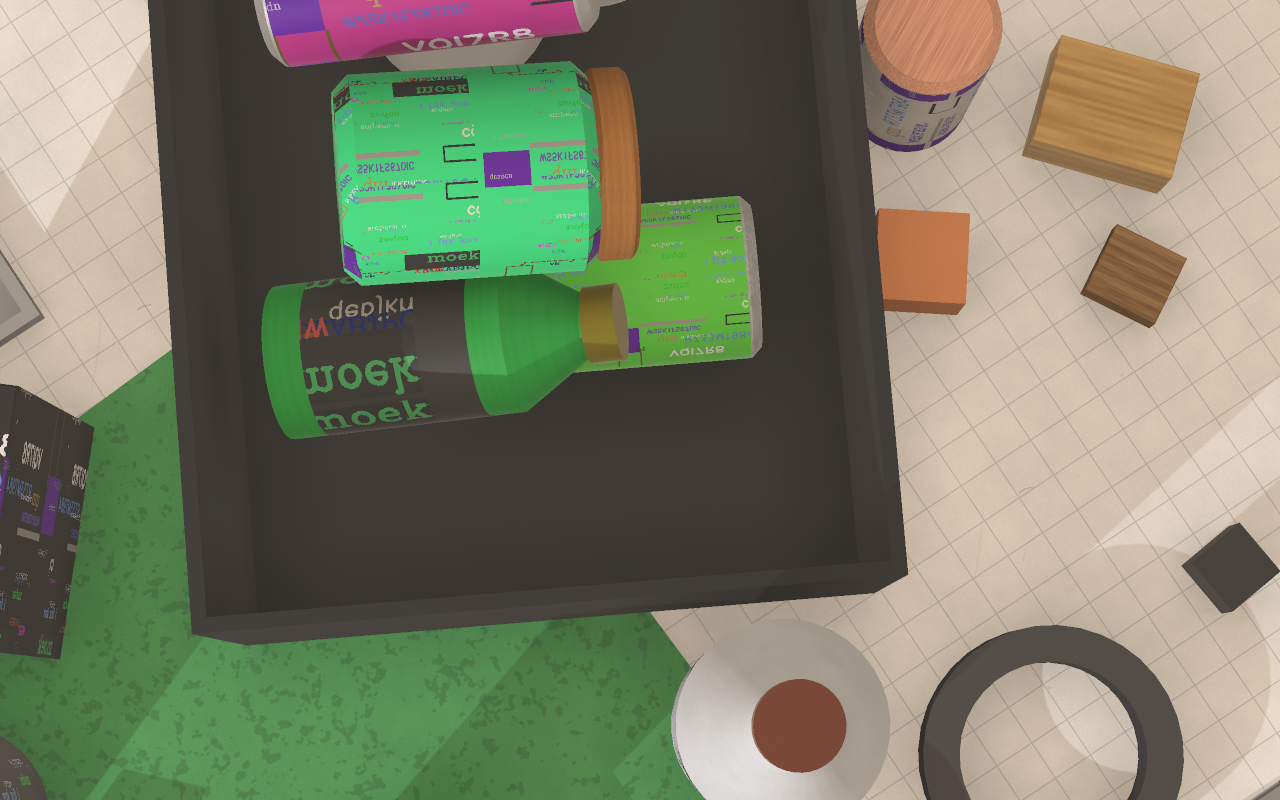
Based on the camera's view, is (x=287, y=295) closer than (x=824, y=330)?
Yes

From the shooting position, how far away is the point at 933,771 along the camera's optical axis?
1327 mm

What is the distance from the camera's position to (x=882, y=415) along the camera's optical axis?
1193 millimetres

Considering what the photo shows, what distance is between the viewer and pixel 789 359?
136.3 cm

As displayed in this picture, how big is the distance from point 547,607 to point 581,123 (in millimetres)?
179

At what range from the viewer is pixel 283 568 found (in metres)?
1.354

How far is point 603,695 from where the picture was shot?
4.435ft

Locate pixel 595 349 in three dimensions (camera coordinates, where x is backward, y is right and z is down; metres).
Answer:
(-1.250, -0.017, -0.019)

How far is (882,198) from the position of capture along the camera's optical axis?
1.374 metres

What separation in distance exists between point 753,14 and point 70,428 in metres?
0.332

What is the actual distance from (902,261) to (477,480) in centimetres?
19.7

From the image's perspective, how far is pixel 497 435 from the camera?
135.9cm

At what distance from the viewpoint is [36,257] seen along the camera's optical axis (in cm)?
137.1

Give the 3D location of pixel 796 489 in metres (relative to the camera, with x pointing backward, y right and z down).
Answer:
(-1.357, 0.065, 0.037)

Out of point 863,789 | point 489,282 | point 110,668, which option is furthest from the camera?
point 110,668

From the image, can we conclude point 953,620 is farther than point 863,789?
Yes

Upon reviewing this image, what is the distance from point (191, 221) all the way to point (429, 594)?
0.205 m
